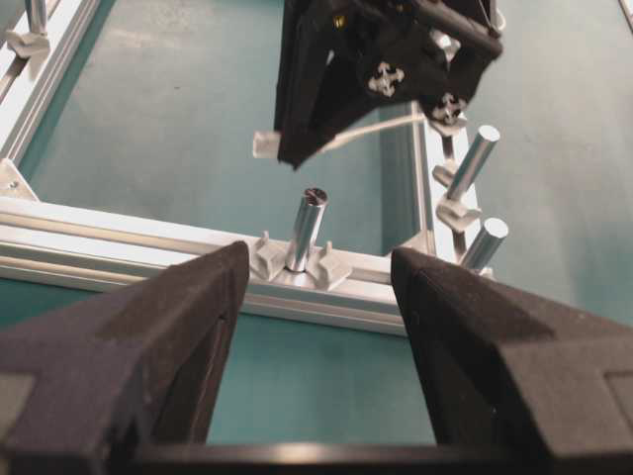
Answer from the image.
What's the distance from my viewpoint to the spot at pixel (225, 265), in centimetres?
about 12.3 centimetres

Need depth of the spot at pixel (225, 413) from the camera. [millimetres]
about 298 millimetres

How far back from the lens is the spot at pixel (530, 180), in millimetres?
about 455 millimetres

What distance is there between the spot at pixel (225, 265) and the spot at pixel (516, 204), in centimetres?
about 35.2 centimetres

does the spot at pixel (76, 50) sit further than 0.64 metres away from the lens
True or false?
false

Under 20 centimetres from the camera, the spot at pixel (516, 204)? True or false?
false

